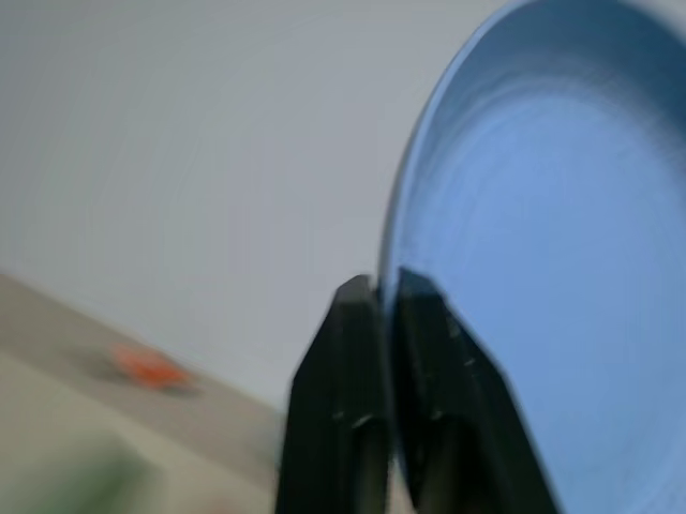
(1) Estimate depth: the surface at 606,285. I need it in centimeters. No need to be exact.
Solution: 15 cm.
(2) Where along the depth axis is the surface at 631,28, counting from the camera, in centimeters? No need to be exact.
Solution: 14 cm.
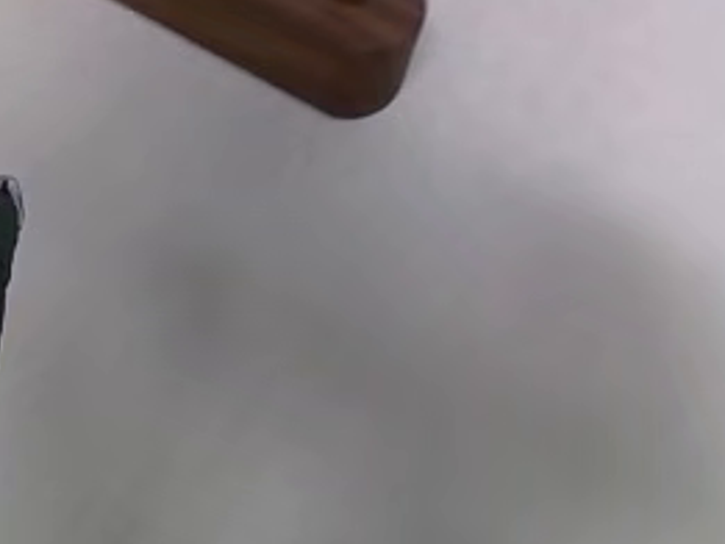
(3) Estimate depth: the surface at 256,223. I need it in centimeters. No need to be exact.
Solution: 18 cm.
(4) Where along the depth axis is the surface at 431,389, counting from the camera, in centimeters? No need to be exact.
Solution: 16 cm.
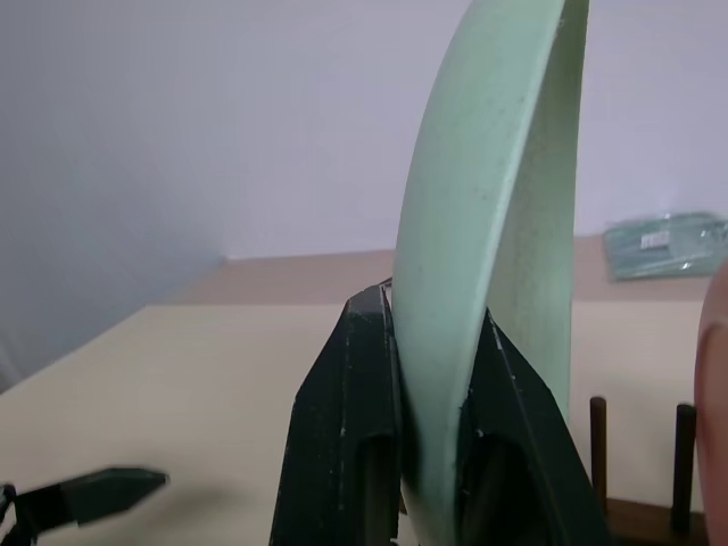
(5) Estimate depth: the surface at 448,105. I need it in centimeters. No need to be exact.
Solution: 7 cm.
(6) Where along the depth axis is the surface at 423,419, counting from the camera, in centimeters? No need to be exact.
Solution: 6 cm.
